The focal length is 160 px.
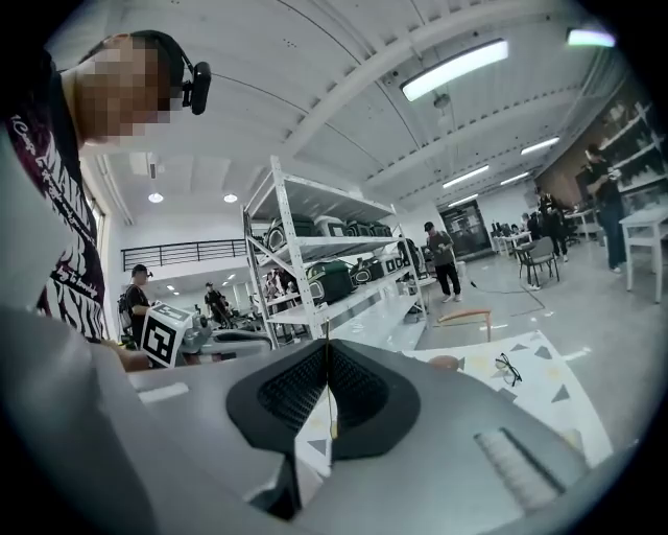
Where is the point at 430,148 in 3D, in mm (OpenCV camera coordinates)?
(1712, -2003, 2145)

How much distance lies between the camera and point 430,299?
3150mm

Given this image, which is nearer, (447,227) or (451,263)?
(451,263)

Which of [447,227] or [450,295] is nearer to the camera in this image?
[450,295]

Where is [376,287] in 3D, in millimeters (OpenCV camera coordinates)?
(346, 198, 1223)

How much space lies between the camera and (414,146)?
7.142 feet

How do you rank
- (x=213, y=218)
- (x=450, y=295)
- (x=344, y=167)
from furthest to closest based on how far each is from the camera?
(x=213, y=218)
(x=450, y=295)
(x=344, y=167)

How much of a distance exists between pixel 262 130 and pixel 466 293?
4.305 meters

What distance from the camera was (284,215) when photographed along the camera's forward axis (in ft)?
2.594

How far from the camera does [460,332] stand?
1588 millimetres

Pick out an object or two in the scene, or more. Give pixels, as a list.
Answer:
- table (543, 393)

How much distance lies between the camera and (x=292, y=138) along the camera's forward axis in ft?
4.959

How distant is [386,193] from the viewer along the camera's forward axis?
151.99 inches

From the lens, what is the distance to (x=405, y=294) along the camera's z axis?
186.7cm

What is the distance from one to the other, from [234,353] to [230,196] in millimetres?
6426

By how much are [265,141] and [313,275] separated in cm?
165.3

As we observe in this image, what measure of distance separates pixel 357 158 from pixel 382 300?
7.567 feet

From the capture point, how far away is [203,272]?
16.505ft
